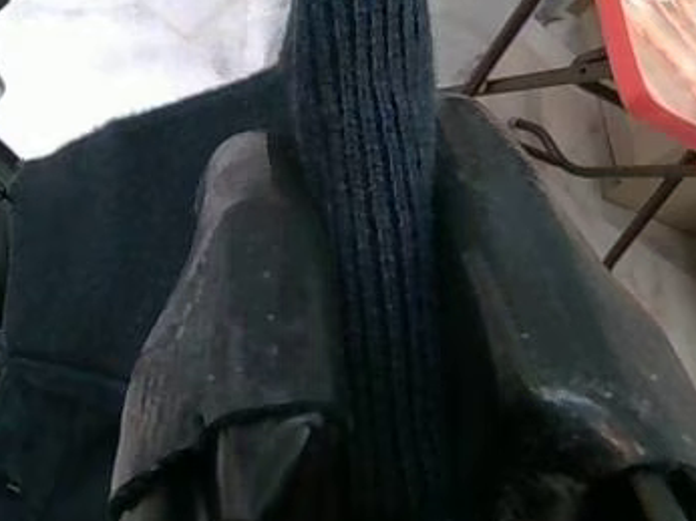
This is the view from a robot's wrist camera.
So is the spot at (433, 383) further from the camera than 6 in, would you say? No
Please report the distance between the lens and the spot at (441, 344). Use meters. Approximately 0.070 m
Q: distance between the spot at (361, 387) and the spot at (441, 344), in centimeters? Approximately 0.8 cm
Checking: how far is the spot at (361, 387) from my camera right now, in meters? Approximately 0.070 m
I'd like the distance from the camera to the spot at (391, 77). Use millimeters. Approximately 69 mm
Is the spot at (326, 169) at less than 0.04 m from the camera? No
